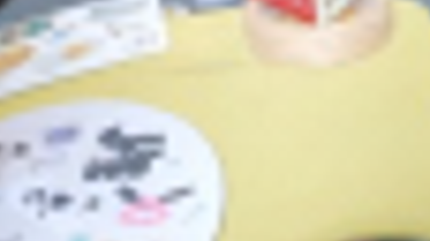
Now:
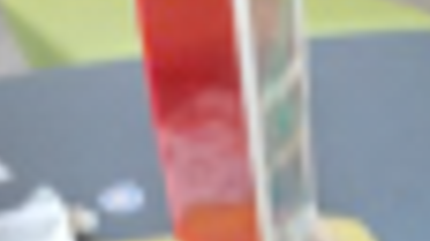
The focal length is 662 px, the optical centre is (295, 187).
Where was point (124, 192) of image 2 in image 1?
out of view
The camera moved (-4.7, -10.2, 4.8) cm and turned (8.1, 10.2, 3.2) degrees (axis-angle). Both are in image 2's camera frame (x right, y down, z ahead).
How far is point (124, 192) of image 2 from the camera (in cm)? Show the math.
In image 1: out of view, so can't triangulate
Estimated depth ~ 58.9 cm
